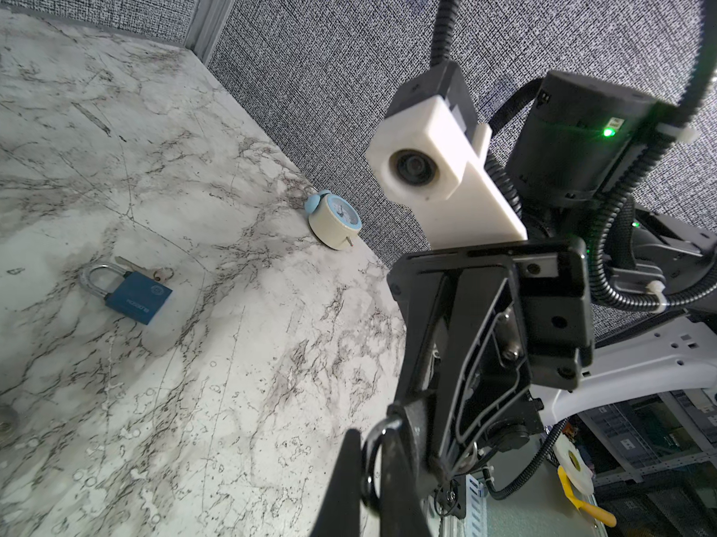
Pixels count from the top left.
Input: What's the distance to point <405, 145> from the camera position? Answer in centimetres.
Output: 11.3 centimetres
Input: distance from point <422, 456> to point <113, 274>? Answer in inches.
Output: 11.8 inches
